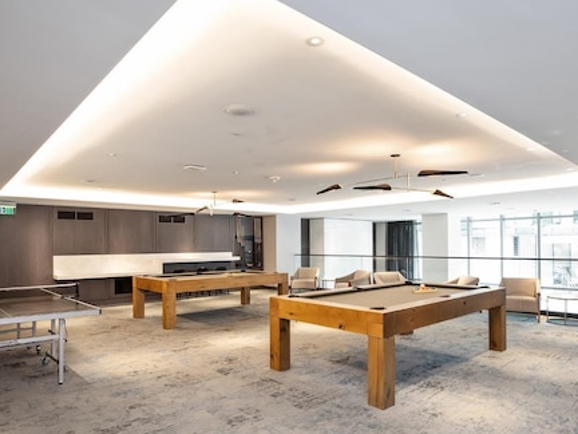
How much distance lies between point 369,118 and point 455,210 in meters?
8.87

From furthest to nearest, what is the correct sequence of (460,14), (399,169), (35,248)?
(35,248) → (399,169) → (460,14)

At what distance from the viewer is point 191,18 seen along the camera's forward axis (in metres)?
2.21

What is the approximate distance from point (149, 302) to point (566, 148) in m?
8.49

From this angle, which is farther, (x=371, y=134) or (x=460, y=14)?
(x=371, y=134)

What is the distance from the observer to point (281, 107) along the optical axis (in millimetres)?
3413

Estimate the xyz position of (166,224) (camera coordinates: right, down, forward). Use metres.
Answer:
(-3.03, 0.20, 10.60)

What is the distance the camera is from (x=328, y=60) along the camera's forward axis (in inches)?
103

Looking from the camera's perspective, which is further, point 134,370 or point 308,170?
point 308,170

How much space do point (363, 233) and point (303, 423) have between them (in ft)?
43.8

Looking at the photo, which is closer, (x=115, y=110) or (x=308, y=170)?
(x=115, y=110)

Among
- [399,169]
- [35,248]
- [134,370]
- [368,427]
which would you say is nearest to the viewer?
[368,427]

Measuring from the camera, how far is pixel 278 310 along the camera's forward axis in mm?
4197

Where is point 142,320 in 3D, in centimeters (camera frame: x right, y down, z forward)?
(-247, 176, 713)

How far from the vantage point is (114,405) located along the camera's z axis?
11.0ft

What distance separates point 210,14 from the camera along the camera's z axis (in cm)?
217

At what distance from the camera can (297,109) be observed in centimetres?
344

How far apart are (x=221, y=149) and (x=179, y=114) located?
3.82 feet

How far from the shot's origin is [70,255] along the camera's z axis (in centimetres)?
922

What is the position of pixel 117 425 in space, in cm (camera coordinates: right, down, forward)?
(-123, 150, 300)

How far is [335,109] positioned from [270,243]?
921 centimetres

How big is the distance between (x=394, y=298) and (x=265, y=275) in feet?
12.1

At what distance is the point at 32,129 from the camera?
11.4 feet
